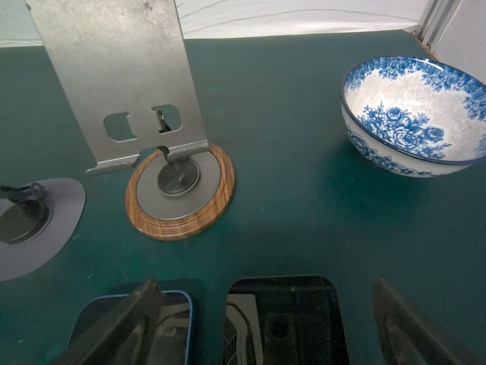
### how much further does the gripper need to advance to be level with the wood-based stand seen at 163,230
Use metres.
About 0.068 metres

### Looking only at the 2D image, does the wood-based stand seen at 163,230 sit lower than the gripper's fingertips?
No

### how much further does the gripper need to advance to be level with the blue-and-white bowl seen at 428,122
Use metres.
About 0.137 metres

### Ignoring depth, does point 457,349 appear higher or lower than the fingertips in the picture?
Lower

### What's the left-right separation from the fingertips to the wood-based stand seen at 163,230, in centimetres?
7.6 centimetres left

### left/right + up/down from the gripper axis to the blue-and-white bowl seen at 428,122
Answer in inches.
6.3 inches right, then 1.2 inches up

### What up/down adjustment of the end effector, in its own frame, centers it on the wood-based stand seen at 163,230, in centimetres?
2.8 centimetres down

